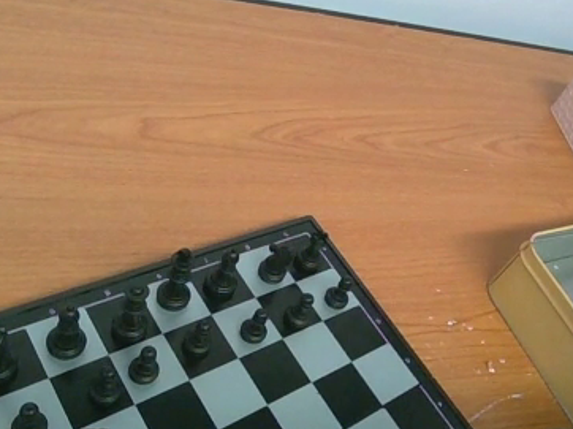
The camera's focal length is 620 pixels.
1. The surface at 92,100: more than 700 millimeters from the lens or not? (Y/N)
N
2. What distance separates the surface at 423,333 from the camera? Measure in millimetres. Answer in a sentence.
The estimated depth of the surface at 423,333 from the camera is 422 millimeters.
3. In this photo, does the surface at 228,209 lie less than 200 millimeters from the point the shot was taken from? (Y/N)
N
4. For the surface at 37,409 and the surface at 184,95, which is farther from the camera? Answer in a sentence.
Between the surface at 184,95 and the surface at 37,409, the one that lies farther from the camera is the surface at 184,95.
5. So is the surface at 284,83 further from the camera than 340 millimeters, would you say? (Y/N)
Y
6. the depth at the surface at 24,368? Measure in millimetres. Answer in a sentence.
From where the picture was taken, the surface at 24,368 is about 310 millimeters away.
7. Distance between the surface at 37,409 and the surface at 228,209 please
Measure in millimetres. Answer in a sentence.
The distance of the surface at 37,409 from the surface at 228,209 is about 198 millimeters.
